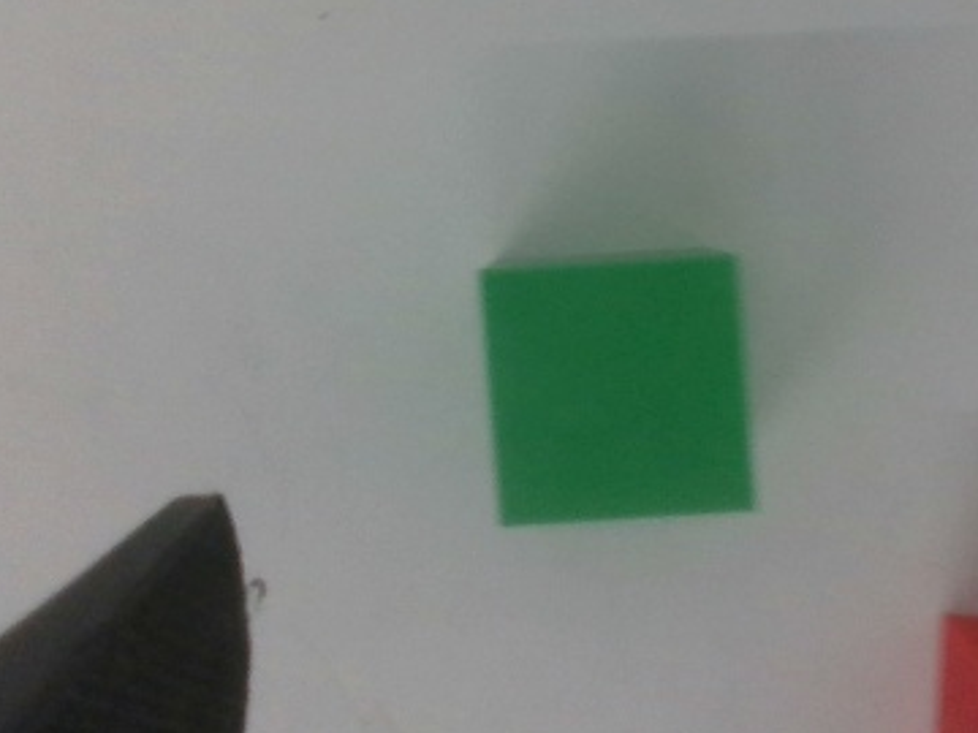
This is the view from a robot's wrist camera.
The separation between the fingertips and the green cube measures 0.114 m.
